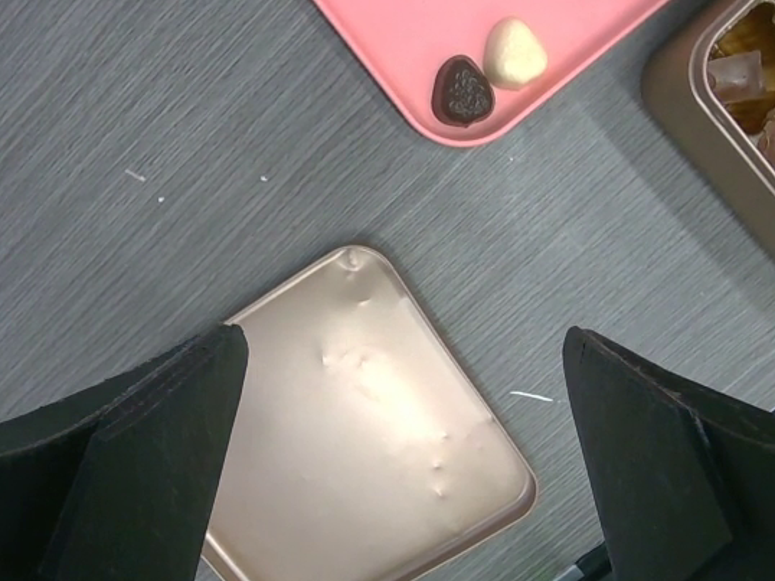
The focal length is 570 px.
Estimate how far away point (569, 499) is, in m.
0.33
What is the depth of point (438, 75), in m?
0.28
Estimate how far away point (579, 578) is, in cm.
33.9
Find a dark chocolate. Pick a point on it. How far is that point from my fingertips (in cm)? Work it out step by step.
Where the fingertips would meet: pixel (403, 337), depth ≈ 14.9 cm
Dark chocolate: pixel (464, 98), depth ≈ 26.7 cm
Ahead = object depth − fingertip depth = 26.7 − 14.9 = 11.8 cm
Right of the fingertips ≈ 2.6 cm
Down from the fingertips ≈ -9.8 cm
Distance = √(ahead² + right² + down²) = √(11.8² + 2.6² + (-9.8)²) = 15.6 cm
